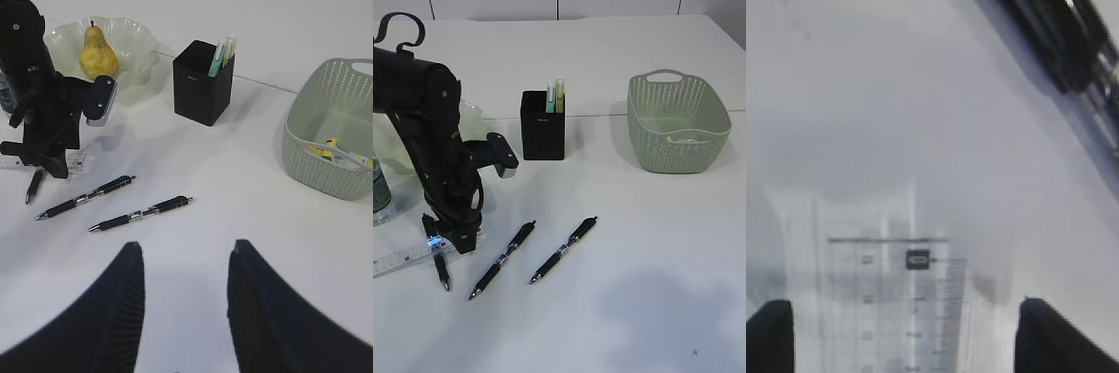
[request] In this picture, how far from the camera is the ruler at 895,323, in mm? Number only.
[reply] 136
